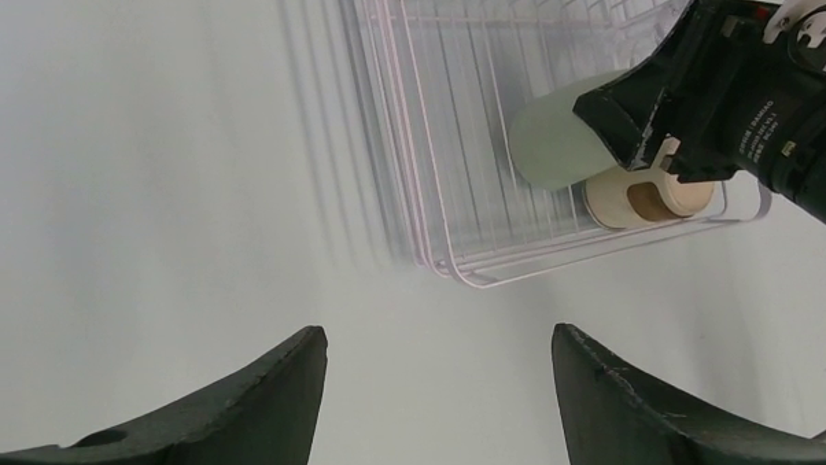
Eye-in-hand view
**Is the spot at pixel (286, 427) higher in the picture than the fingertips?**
no

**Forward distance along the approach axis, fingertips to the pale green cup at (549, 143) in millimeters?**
261 mm

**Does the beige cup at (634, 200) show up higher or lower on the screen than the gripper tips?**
higher

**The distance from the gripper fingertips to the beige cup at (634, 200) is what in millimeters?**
338 mm

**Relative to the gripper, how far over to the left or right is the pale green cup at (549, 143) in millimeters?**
85 mm to the right

